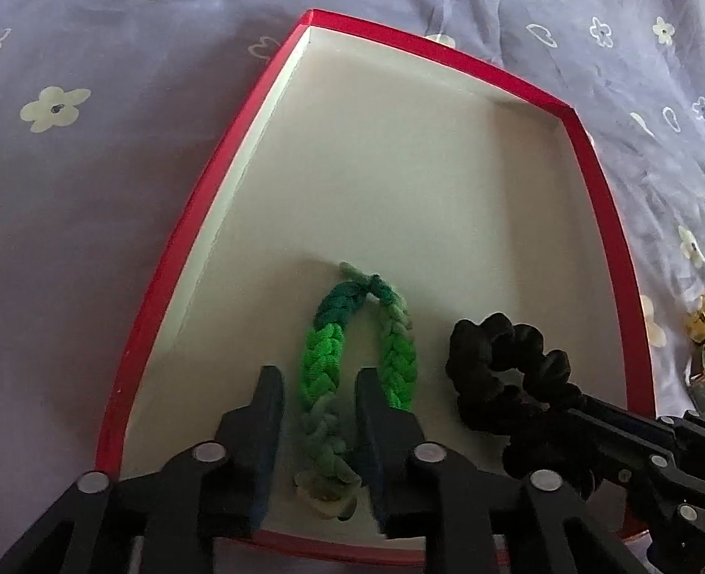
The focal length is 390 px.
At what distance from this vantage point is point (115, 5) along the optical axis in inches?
7.73

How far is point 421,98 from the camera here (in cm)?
23.1

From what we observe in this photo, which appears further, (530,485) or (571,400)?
(571,400)

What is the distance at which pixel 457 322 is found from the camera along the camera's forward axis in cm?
16.2

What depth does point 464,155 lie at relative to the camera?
0.706 ft

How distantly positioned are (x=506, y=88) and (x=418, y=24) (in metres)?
0.102

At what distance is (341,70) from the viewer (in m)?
0.224

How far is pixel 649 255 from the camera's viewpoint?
0.740ft

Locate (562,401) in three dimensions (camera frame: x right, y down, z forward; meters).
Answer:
(0.083, 0.044, 0.131)

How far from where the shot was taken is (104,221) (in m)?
0.137

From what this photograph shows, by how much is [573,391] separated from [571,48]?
15.08 inches

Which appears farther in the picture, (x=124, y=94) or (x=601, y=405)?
(x=124, y=94)

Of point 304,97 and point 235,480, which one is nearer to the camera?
point 235,480

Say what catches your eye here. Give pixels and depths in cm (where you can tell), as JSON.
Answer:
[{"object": "red-rimmed white box", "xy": [188, 251], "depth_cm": 12.6}, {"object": "green braided bracelet", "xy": [327, 365]}, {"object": "black scrunchie", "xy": [500, 365], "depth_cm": 14.4}]

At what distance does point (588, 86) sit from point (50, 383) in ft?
1.509

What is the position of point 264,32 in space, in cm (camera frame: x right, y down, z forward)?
(-5.7, -17.5, 22.1)

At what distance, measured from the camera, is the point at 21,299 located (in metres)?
0.111

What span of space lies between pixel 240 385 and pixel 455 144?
7.08 inches
